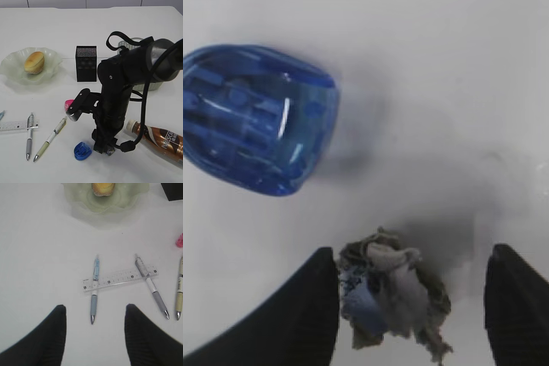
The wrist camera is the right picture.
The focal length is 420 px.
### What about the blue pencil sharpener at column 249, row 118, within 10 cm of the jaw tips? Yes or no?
yes

